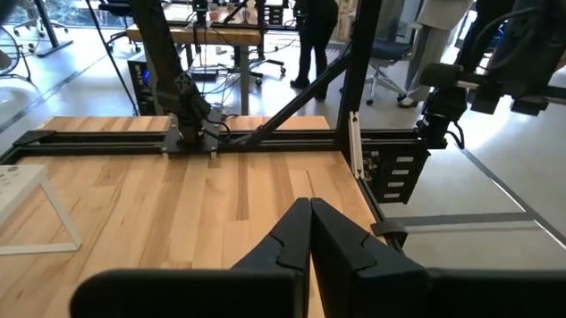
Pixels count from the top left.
In terms of distance to the camera, which is greater: point (28, 230) or point (94, 76)?
The farther one is point (94, 76).
Point (460, 78) vs point (230, 52): is the first one farther from the camera? (Y/N)
N.
Checking: how far is point (488, 144) from my camera right now in m? Roughly is fine.
Depth: 2.70 meters.
Say the depth of point (460, 104). Give it in m. Roughly is fine.
Roughly 0.69 meters from the viewpoint.
Can you measure point (230, 52) to point (460, 78) in m? Roughly is fine.
The distance is about 3.50 meters.
